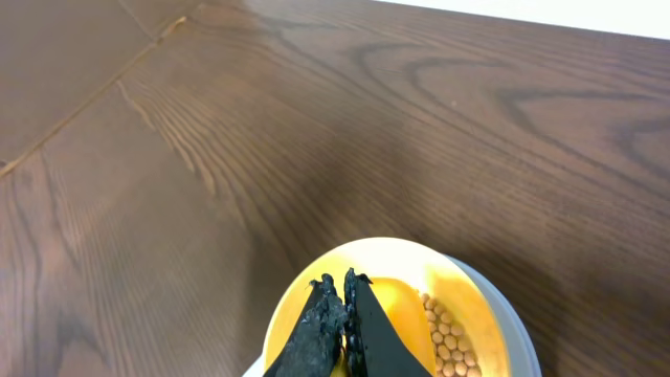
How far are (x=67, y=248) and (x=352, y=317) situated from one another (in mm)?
522

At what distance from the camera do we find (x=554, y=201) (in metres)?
0.24

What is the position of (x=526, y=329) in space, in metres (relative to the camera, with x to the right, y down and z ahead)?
(0.122, 0.089, 0.210)

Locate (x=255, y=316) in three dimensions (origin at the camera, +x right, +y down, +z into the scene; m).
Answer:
(-0.064, 0.111, 0.288)

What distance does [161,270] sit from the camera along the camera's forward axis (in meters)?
0.36

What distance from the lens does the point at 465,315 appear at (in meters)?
0.16

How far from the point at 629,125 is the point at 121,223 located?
53.2cm

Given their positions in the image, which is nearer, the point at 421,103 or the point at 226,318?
the point at 226,318

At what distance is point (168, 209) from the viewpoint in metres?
0.41

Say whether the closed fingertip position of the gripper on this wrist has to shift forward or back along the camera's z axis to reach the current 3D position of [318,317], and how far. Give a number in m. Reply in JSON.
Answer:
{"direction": "back", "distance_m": 0.022}

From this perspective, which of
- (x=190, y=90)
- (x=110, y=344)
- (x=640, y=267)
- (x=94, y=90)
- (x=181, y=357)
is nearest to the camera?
(x=640, y=267)

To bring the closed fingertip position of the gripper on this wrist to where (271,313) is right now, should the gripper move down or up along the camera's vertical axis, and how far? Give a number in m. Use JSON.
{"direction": "down", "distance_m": 0.071}

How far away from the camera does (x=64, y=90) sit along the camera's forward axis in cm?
66.2

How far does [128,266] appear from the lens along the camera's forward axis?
1.257 feet

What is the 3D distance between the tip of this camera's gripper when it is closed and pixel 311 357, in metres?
0.04

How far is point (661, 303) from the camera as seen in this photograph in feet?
0.63

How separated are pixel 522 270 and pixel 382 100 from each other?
219 mm

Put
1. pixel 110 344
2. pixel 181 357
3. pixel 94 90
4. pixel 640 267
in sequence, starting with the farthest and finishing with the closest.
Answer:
pixel 94 90 > pixel 110 344 > pixel 181 357 > pixel 640 267

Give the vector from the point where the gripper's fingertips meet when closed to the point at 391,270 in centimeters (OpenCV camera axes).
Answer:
(3.3, 1.2, 9.3)

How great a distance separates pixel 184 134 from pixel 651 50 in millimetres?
520

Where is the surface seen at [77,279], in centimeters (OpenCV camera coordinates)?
(-30.7, 11.2, 40.7)

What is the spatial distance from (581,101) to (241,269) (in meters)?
0.33

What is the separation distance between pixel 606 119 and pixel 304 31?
0.40m

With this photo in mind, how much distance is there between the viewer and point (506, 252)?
23.8cm

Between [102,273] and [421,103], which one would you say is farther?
[102,273]

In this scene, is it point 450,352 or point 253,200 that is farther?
point 253,200

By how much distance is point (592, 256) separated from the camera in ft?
0.71
